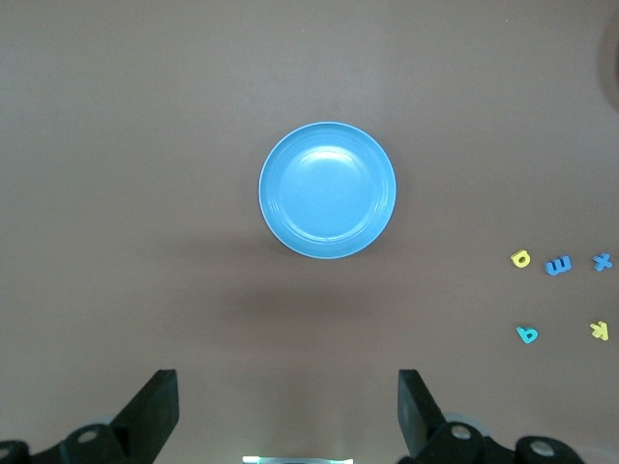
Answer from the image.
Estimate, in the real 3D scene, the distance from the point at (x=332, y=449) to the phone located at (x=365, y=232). This image doesn't seem to have a phone in it.
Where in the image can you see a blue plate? (x=327, y=189)
